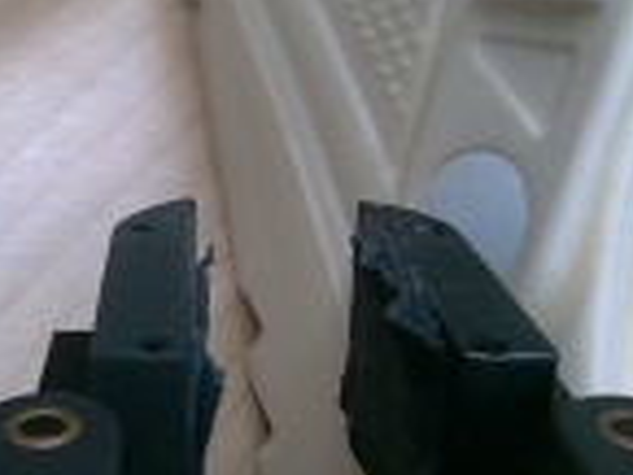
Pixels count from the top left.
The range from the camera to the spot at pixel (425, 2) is 13.0 cm.
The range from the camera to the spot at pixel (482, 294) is 8.9 cm.
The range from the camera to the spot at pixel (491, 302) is 8.7 cm.
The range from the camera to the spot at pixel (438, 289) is 9.0 cm.
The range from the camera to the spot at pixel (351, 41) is 14.1 cm.
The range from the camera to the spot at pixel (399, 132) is 12.8 cm.
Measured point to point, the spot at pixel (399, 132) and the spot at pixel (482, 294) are 4.3 cm apart.
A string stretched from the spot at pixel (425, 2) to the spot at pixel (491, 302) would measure 5.7 cm.
